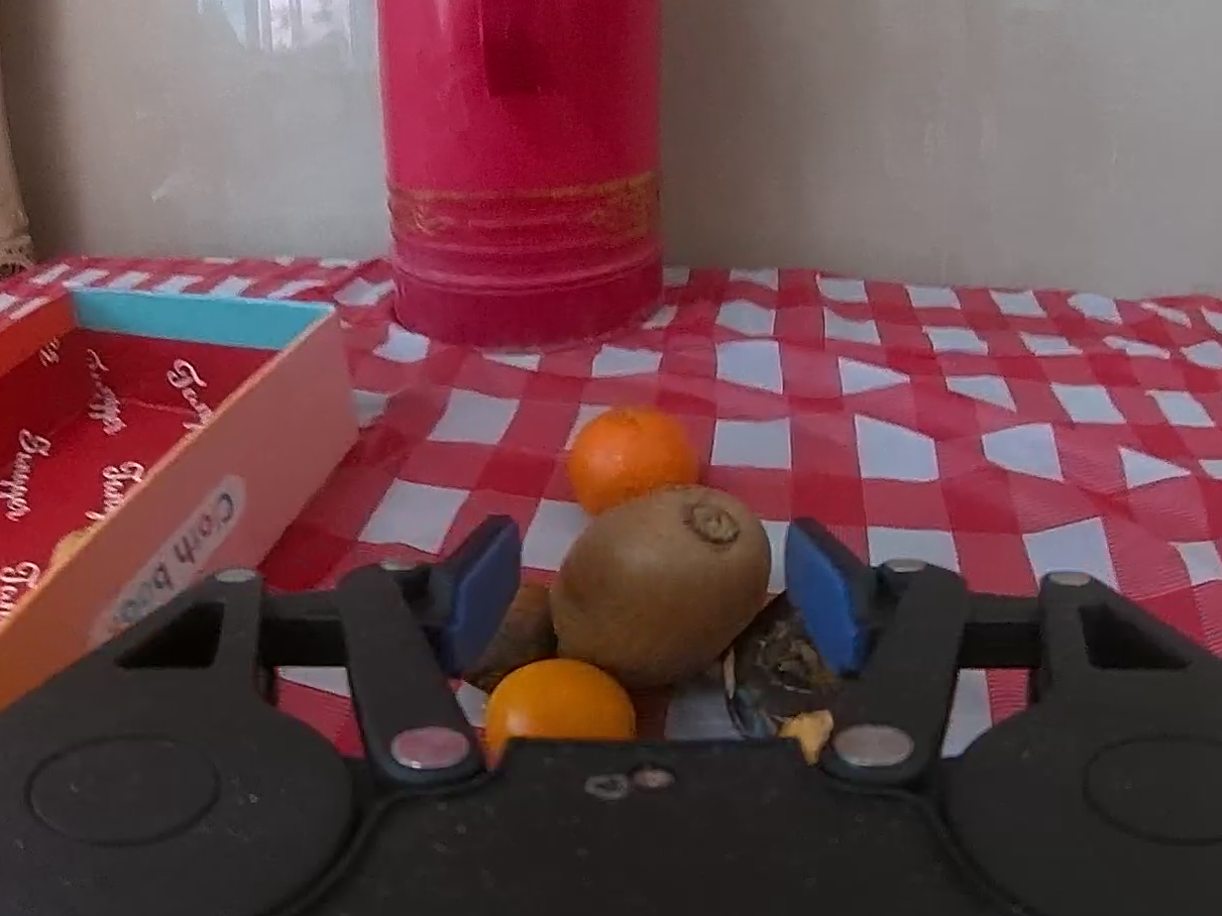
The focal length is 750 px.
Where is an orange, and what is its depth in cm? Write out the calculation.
Pixel: (632, 458)
Endpoints: (566, 474), (687, 436)
Span in the image = √((687 - 566)² + (474 - 436)²) = 127 px
Physical span ≈ 4.0 cm
Distance = focal length × physical span / span in the image = 750 × 4.0 / 127 = 23.6 cm
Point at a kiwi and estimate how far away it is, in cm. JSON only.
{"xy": [662, 584], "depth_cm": 15.4}
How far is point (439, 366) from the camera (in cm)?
33.1
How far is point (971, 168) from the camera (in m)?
0.432
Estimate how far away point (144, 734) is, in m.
0.049
